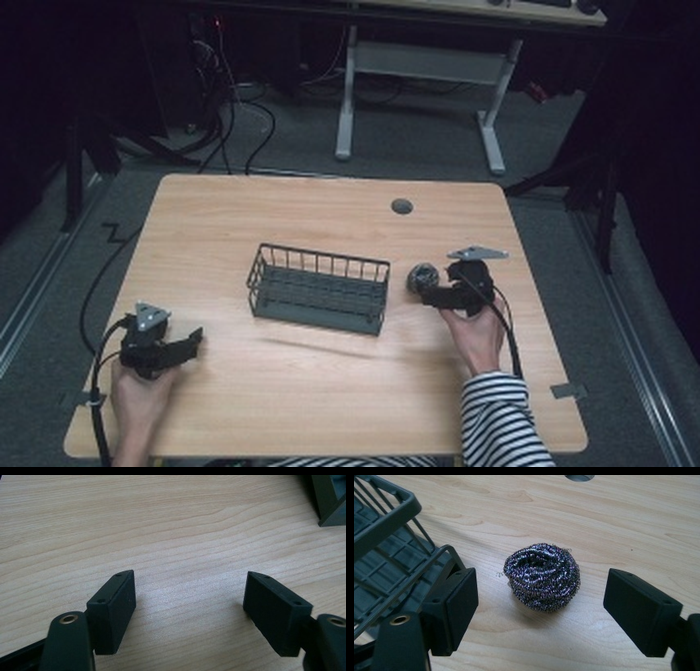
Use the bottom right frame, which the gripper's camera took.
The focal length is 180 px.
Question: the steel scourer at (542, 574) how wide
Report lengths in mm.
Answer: 58 mm

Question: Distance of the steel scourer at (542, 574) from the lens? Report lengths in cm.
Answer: 13.1 cm

